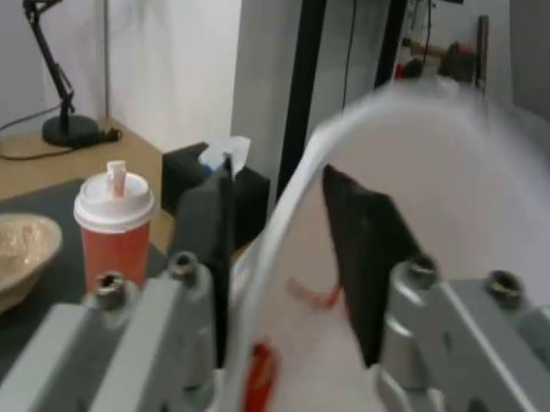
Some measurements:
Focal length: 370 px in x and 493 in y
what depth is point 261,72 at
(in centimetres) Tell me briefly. About 87.5 centimeters from the camera.
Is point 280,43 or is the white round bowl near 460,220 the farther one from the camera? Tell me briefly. That would be point 280,43.
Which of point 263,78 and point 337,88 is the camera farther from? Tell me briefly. Farther: point 337,88
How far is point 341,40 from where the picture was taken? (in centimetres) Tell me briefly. It's roughly 102.9 centimeters from the lens.
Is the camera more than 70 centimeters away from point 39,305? no
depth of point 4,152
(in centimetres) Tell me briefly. It's roughly 85.3 centimeters from the lens.
